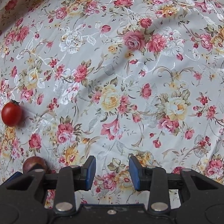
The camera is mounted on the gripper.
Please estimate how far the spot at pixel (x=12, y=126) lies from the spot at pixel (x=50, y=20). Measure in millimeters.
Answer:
169
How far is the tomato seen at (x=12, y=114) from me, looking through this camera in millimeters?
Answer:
190
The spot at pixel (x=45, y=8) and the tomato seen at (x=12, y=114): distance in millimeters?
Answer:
178
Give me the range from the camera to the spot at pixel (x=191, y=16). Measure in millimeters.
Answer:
183
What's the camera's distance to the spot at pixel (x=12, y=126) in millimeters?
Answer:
200
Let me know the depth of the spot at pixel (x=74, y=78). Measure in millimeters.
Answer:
202
